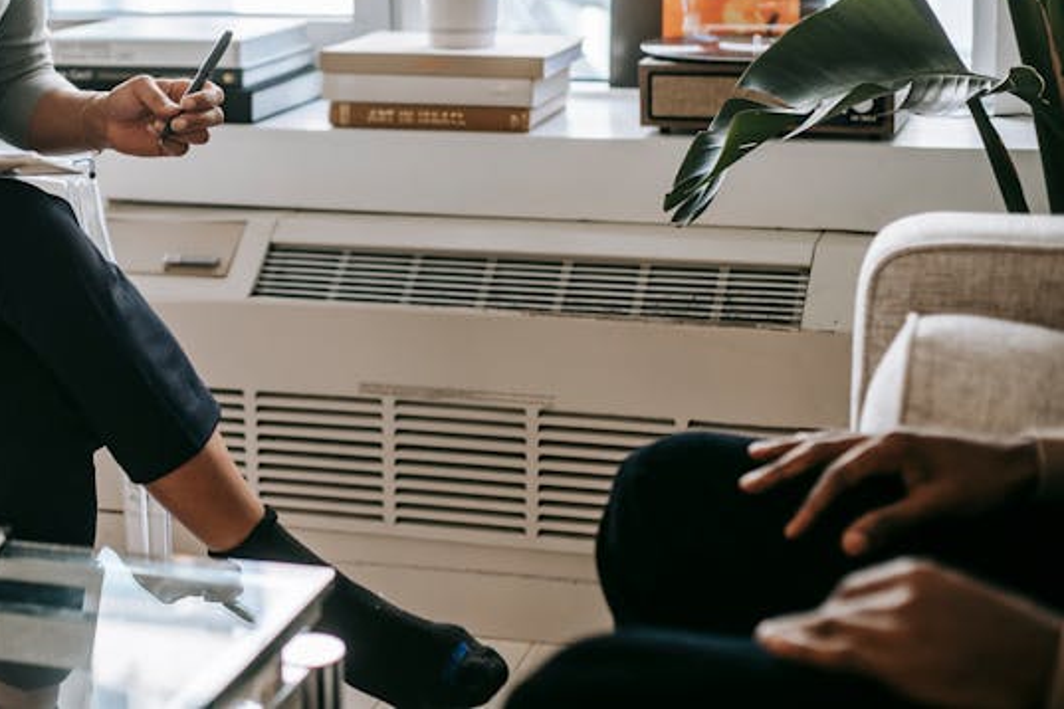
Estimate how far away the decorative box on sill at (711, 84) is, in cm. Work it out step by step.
Endpoints: (639, 98), (898, 108)
Real size ≈ 32.1 cm
Apparent size = √((898 − 639)² + (108 − 98)²) = 259 px
Focal length ≈ 1960 px
Distance from the camera = focal length × real size ÷ apparent size = 1960 × 32.1 ÷ 259 = 242.9 cm
